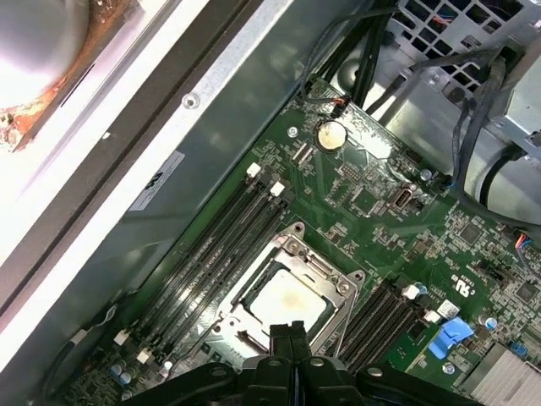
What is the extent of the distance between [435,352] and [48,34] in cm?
35.9

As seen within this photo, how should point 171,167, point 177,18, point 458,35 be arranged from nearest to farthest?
1. point 171,167
2. point 458,35
3. point 177,18

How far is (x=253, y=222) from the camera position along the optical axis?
0.788ft

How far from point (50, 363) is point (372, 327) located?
20.3 cm

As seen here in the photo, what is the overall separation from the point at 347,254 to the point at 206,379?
6.30 inches

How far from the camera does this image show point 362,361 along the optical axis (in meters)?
0.238

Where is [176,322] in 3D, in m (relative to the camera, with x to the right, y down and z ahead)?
(-0.067, 0.084, 0.243)

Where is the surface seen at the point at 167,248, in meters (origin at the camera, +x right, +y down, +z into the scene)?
(-0.072, 0.030, 0.240)

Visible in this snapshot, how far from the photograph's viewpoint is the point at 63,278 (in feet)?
0.313

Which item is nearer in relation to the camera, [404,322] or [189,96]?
[189,96]

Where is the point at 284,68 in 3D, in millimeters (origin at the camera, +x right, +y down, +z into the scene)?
(9, -76, 185)

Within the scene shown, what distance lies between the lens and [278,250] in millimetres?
239

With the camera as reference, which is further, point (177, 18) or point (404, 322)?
point (177, 18)

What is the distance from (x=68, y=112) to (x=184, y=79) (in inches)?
8.94

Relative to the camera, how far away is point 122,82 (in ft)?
0.882

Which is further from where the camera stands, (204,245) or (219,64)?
(204,245)

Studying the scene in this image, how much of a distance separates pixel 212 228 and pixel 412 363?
15.8 centimetres

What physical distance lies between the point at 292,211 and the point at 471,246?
0.434ft

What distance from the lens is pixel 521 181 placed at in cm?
25.3

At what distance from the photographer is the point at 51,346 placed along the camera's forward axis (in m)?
0.171

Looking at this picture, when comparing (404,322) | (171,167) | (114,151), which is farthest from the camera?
(404,322)

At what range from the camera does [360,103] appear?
0.251 m

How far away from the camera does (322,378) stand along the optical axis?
10.0 centimetres
